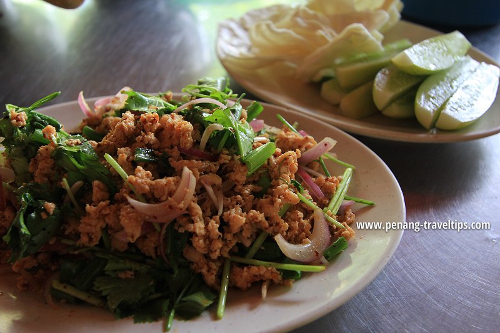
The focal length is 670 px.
The range from the camera to the sliced green fruit wedge at (x=432, y=54) is 57.4 centimeters.
The range from the camera to the red onion slice at (x=169, y=203) is 35.4 centimeters.
The range from the camera to the spot at (x=225, y=246) is 36.6 centimeters.
The range from the camera to the spot at (x=429, y=155) is 53.7 centimeters.
The range from the camera to the spot at (x=340, y=10) is 66.5 centimeters.
